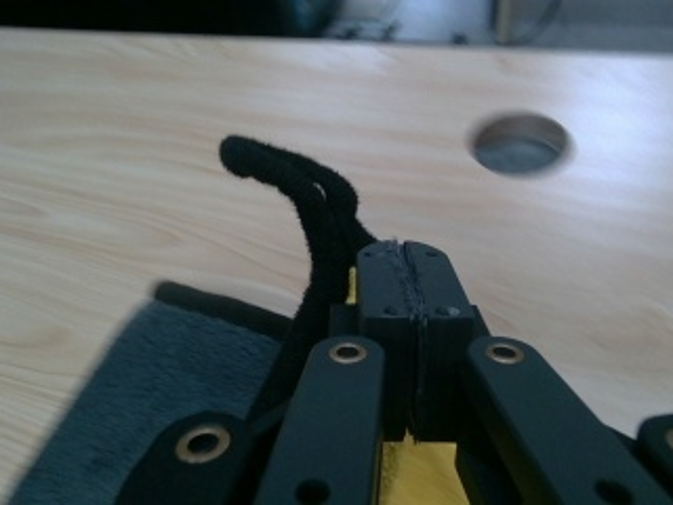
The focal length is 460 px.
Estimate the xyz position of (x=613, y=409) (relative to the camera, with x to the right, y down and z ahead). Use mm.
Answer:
(94, 53, 149)

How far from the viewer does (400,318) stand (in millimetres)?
78

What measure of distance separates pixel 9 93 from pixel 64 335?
271 mm

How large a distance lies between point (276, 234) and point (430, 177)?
8.2 cm

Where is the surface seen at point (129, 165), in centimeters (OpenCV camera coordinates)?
(-12.7, -5.4, 28.9)

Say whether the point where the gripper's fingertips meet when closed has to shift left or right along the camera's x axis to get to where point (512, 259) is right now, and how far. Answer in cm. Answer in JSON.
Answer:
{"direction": "right", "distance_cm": 6.0}

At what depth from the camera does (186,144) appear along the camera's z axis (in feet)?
0.95

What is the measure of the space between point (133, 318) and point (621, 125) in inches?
10.09

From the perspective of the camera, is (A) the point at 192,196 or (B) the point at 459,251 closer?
(B) the point at 459,251

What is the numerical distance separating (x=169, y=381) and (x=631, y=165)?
0.750ft

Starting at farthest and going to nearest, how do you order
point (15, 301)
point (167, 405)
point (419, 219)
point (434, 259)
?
1. point (15, 301)
2. point (419, 219)
3. point (167, 405)
4. point (434, 259)

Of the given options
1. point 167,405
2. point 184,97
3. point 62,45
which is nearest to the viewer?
point 167,405

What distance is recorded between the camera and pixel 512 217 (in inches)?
8.05

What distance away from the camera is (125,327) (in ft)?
0.70

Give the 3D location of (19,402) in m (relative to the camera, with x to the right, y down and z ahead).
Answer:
(-0.134, 0.064, 0.201)

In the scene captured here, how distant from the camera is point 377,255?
0.334ft

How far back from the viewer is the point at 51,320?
225mm

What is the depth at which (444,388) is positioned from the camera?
77mm

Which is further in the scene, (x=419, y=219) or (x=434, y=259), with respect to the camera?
(x=419, y=219)

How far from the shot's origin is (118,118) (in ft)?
1.06

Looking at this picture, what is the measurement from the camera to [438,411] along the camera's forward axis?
7.8cm

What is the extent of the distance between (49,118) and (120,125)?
0.225 ft

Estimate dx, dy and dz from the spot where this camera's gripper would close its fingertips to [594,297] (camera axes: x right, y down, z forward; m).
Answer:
(0.086, 0.011, 0.062)

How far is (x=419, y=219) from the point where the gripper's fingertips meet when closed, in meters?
0.11

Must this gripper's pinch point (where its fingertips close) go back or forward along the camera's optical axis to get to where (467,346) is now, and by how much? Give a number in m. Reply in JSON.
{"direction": "back", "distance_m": 0.036}

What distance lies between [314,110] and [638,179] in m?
0.18

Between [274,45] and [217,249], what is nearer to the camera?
[217,249]
